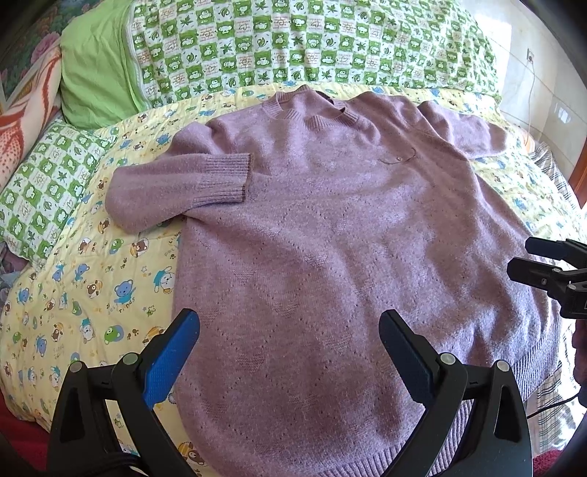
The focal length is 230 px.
What's the additional depth of the point at (235, 262) compared with the point at (419, 368), in cm? Return JSON.
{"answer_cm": 17.0}
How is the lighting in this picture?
Bright and fairly even
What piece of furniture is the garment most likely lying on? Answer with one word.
Bed
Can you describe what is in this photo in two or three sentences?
A mauve knitted sweater is spread out on a bed, with one sleeve folded back on itself. Under it is a pale yellow sheet with a small cartoon pattern, and a green and white patterned fabric lies along the far side. Black gripper fingers reach in from the bottom and the right edge.
What's the z-distance of the pale yellow sheet at (110, 279) from the camera, in cm? Return JSON.
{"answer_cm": 23.3}
Estimate the distance between the camera and the point at (410, 209). Report lengths in cm. Return JSON.
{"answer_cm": 26.4}
Check whether the point at (234, 243) lies at a greater depth than the point at (241, 297). Return JSON.
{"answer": true}
